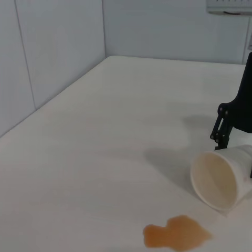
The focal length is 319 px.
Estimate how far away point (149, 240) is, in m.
0.375
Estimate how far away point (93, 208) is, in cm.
42.4
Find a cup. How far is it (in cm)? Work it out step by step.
Pixel: (220, 178)
Edges: (221, 149), (233, 208)
Apparent size = sqrt((233 - 221)^2 + (208 - 149)^2) = 60 px
Physical size ≈ 7.4 cm
Distance = focal length * physical size / apparent size = 319 * 7.4 / 60 = 39.3 cm
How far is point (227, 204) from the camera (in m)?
0.411
